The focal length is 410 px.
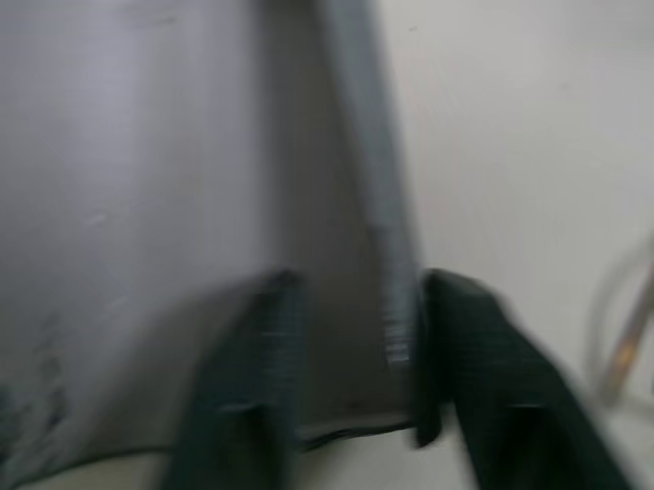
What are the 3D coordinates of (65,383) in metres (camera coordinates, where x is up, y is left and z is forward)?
(-0.030, 0.057, 0.088)

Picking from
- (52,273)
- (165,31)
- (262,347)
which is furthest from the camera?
(165,31)

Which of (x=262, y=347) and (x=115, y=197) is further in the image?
(x=115, y=197)

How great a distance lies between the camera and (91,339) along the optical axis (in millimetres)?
92

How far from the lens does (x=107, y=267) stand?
98mm

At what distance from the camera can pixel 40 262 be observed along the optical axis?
0.312ft

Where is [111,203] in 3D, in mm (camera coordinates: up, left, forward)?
(12, 56, 104)

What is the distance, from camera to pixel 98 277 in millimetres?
97

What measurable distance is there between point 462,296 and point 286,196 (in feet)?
0.184

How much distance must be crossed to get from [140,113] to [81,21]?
3.8 cm

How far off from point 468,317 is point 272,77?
0.298 feet

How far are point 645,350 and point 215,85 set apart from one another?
139 mm

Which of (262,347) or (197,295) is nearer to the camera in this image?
(262,347)

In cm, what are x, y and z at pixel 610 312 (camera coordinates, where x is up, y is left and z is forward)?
(-1.7, -7.6, 10.5)

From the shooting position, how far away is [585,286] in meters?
0.107

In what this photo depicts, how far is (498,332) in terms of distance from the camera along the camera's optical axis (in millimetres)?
71

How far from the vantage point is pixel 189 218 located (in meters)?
0.106

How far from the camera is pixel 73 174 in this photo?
0.106m

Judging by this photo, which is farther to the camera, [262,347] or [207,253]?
[207,253]

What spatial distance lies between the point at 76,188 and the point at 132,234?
2.1 cm

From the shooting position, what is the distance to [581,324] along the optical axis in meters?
0.103

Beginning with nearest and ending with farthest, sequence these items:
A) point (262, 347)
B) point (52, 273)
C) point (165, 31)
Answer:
point (262, 347)
point (52, 273)
point (165, 31)
